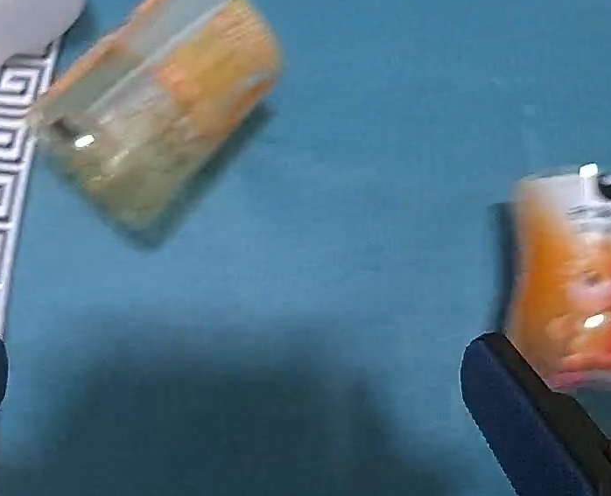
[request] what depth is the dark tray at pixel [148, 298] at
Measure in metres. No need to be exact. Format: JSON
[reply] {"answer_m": null}
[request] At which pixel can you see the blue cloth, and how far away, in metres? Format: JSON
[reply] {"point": [373, 11], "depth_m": 0.25}
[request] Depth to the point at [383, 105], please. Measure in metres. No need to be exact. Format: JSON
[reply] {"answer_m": 0.24}
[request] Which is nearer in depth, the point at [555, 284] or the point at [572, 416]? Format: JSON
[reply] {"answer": "point at [572, 416]"}
